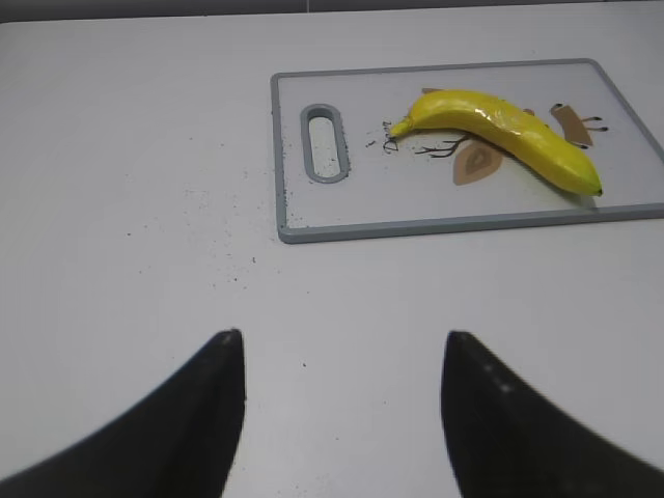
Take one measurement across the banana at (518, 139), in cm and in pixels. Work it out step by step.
True span: about 16.2 cm
Endpoints: (412, 107), (591, 161)
Span in the image = sqrt((591 - 412)^2 + (161 - 107)^2) = 187 px
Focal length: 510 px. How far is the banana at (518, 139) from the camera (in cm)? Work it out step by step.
Depth = focal length * true span / span in the image = 510 * 16.2 / 187 = 44.2 cm
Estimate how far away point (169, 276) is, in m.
0.402
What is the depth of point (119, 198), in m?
0.455
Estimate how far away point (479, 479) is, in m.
0.094
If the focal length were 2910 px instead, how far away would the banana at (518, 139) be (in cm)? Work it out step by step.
Depth = focal length * true span / span in the image = 2910 * 16.2 / 187 = 252.1 cm
